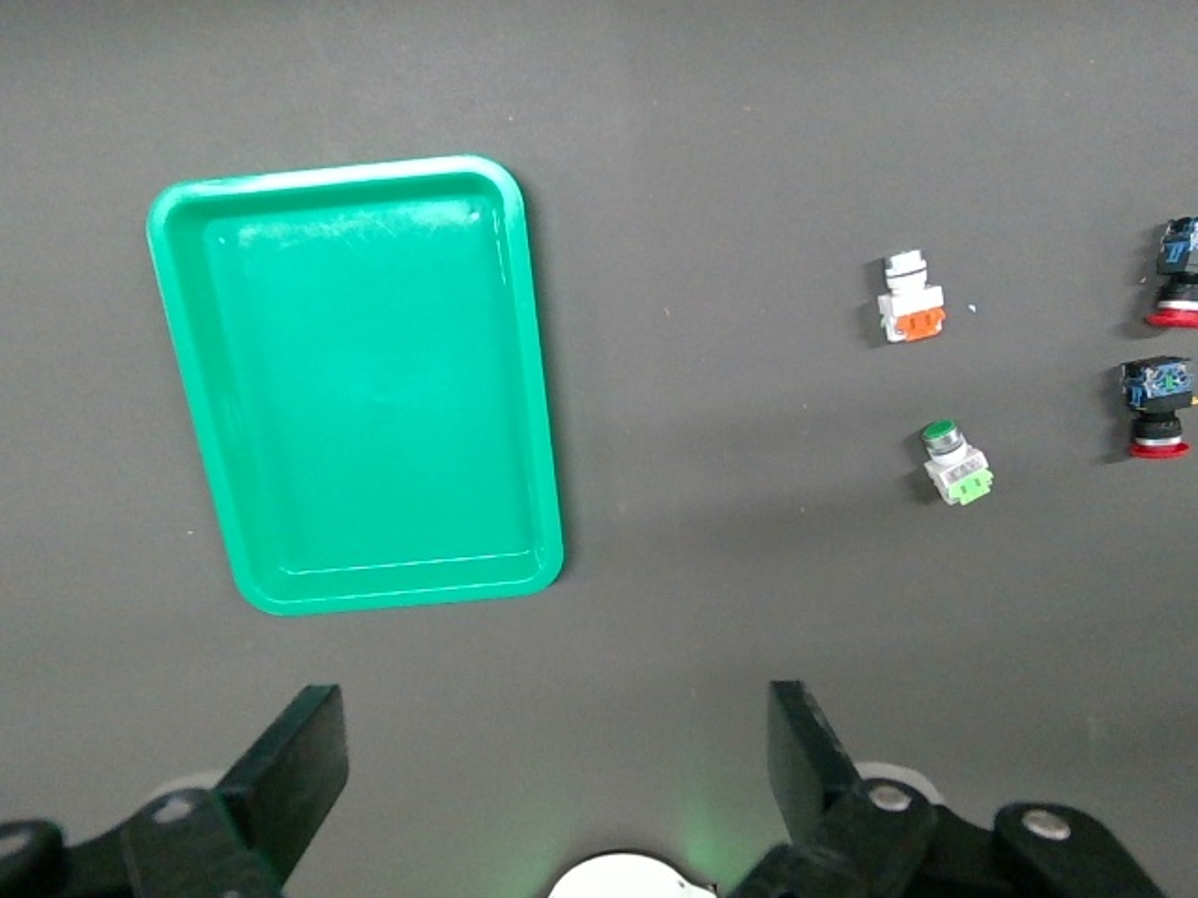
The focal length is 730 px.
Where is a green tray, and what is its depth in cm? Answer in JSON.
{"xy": [350, 307], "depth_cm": 54.5}
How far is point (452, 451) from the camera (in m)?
0.576
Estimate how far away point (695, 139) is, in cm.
51.6
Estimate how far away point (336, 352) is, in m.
0.554
